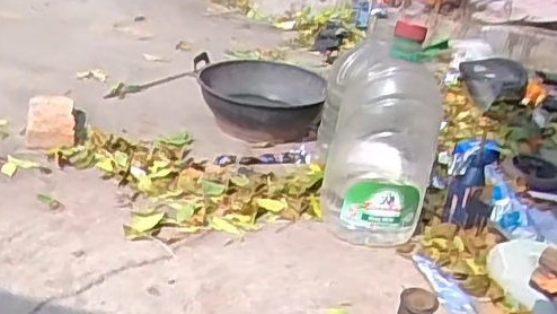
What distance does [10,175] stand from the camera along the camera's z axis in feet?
4.77

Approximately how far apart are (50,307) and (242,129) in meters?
0.79

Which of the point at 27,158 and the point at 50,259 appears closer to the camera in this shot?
the point at 50,259

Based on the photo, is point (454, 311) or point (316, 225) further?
point (316, 225)

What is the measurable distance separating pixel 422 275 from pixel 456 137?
31.68 inches

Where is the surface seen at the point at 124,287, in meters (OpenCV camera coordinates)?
(-0.269, 0.228, 1.165)

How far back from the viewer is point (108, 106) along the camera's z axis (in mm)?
1848

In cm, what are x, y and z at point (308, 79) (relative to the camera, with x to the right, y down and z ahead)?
(9.1, -23.5, 203.0)

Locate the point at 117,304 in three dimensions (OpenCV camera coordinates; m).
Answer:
(-0.273, 0.250, 1.131)

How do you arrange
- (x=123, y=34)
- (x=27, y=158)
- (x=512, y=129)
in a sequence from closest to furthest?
(x=27, y=158)
(x=512, y=129)
(x=123, y=34)

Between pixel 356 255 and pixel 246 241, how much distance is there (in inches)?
8.95

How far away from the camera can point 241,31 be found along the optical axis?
2.79m

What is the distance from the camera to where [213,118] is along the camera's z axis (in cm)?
182.9

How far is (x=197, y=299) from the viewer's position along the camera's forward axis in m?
1.17

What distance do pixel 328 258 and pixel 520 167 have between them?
757 mm

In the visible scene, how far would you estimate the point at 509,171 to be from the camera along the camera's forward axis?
1.80 meters

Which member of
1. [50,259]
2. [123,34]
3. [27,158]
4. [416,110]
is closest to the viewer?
[50,259]

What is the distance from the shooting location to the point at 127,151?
5.197ft

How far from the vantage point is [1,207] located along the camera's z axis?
1.33 m

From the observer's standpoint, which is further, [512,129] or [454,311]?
[512,129]

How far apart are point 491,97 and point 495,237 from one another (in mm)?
993

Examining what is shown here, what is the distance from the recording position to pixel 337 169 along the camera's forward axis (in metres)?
1.55

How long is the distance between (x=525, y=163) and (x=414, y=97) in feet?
2.24
